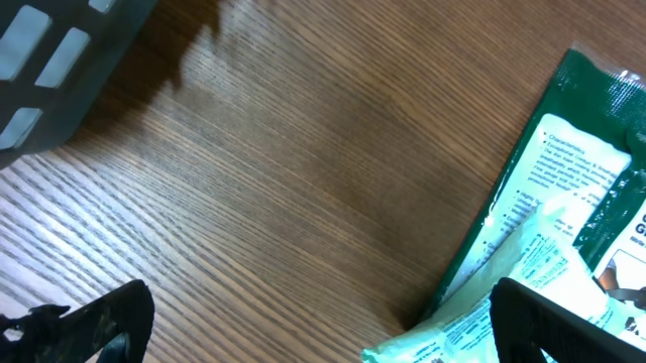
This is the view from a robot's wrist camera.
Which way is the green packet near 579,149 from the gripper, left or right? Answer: Going by the photo, right.
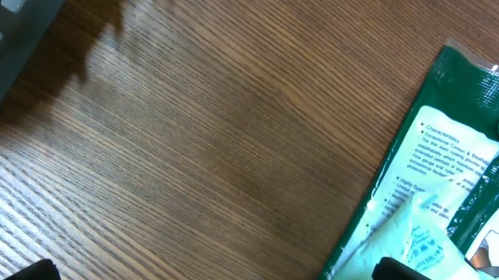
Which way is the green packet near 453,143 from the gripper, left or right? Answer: Going by the photo, right.
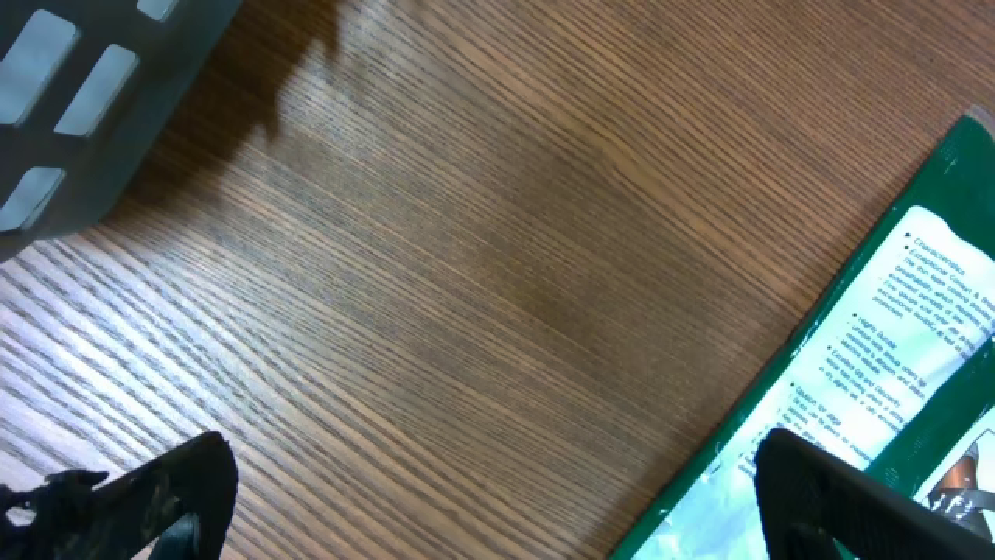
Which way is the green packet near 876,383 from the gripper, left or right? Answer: Going by the photo, right.
